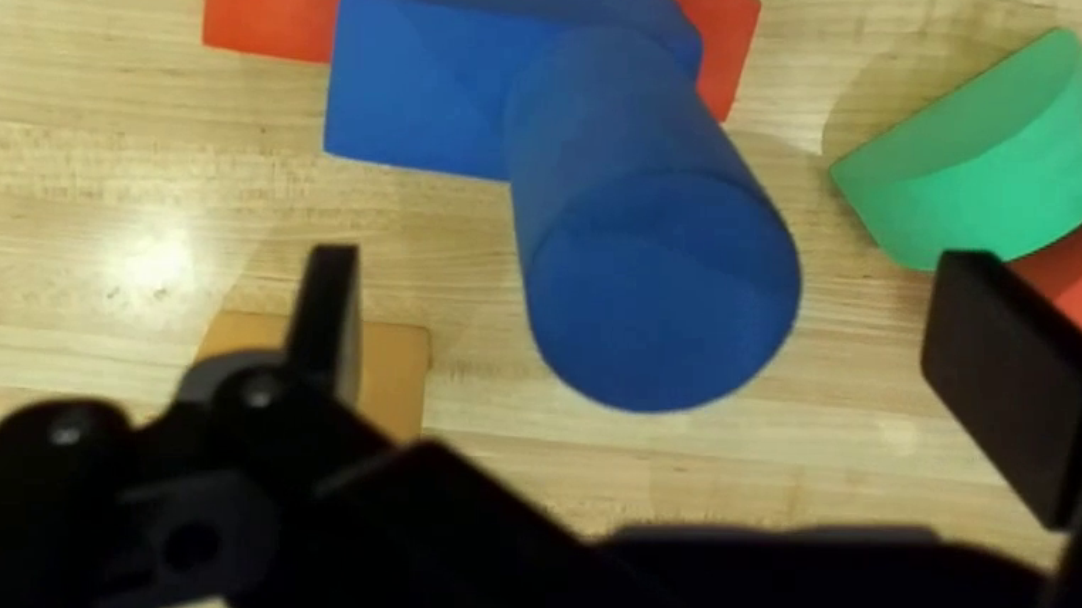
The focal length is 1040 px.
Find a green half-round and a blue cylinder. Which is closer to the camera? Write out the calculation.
Green half-round: at (994, 169), depth ≈ 29.1 cm
Blue cylinder: at (659, 262), depth ≈ 13.8 cm
Comparison: 13.8 < 29.1
Closer: blue cylinder
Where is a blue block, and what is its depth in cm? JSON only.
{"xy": [463, 3], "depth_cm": 20.8}
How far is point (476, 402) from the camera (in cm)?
37.6
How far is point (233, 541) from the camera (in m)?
0.113
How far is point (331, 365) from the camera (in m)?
0.123
